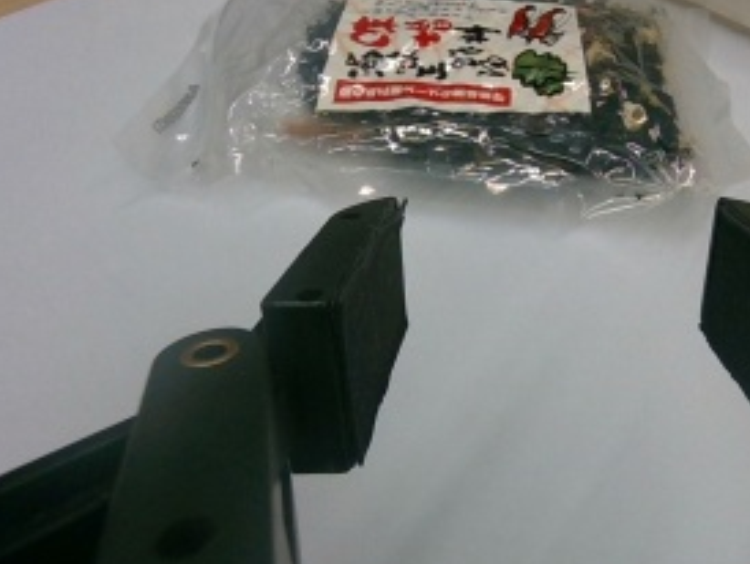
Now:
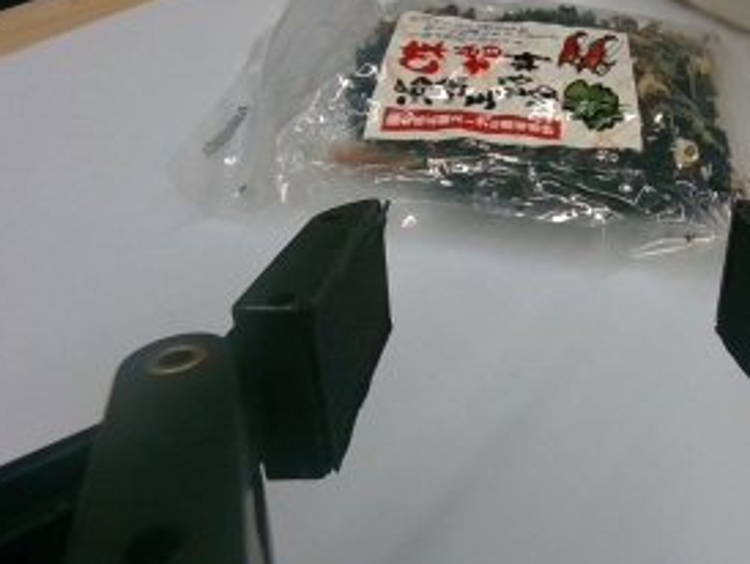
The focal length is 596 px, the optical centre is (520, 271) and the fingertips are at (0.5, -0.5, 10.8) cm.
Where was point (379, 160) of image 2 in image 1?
[331, 130]
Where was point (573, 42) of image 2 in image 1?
[522, 15]
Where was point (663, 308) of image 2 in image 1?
[621, 268]
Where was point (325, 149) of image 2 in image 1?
[278, 122]
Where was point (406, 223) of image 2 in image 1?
[363, 191]
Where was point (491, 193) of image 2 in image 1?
[444, 158]
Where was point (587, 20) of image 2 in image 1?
out of view
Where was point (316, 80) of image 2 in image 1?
[266, 56]
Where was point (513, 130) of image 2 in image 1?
[464, 98]
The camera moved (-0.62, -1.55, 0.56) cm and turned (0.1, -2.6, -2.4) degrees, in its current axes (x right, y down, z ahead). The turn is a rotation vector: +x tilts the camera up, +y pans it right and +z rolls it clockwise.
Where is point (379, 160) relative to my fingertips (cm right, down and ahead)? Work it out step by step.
Same point in image 1: (331, 130)
Lens distortion: small
With the camera's turn undone = (331, 130) rotated by (-0.1, 2.6, 2.4) degrees = (366, 126)
Disparity in y = 126 − 160 = -34 px
Pixels from centre = 126 − 271 = -145 px
Depth = (focal length × move down − pixels from centre × move ahead) ÷ disparity = (596 × (-1.55) − (-145) × 0.56) ÷ (-34) = (-923.8 − (-81.2)) ÷ (-34) = -842.6 ÷ (-34) = 24.8 cm
Right of the camera = (x − centre x) × depth ÷ focal length = (379 − 520) × 24.8 ÷ 596 = -5.9 cm
Down from the camera = (y − centre y) × depth ÷ focal length = (160 − 271) × 24.8 ÷ 596 = -4.6 cm
From the fingertips = (right, down, depth) − fingertips = (-5.9, -4.6, 24.8) − (0.5, -0.5, 10.8) = (-6.4, -4.1, 14.0) cm
Is that point where the fingertips would close? no
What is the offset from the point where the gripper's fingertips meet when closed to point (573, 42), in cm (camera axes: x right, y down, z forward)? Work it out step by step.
Same point in image 1: (522, 15)
Lens distortion: small
With the camera's turn undone = (522, 15) rotated by (-0.1, 2.6, 2.4) degrees = (560, 17)
Disparity in y = 17 − 42 = -25 px
Pixels from centre = 17 − 271 = -254 px
Depth = (focal length × move down − pixels from centre × move ahead) ÷ disparity = (596 × (-1.55) − (-254) × 0.56) ÷ (-25) = (-923.8 − (-142.24)) ÷ (-25) = -781.56 ÷ (-25) = 31.3 cm
Right of the camera = (x − centre x) × depth ÷ focal length = (573 − 520) × 31.3 ÷ 596 = 2.8 cm
Down from the camera = (y − centre y) × depth ÷ focal length = (42 − 271) × 31.3 ÷ 596 = -12.0 cm
From the fingertips = (right, down, depth) − fingertips = (2.8, -12.0, 31.3) − (0.5, -0.5, 10.8) = (2.3, -11.5, 20.5) cm
Is that point where the fingertips would close? no
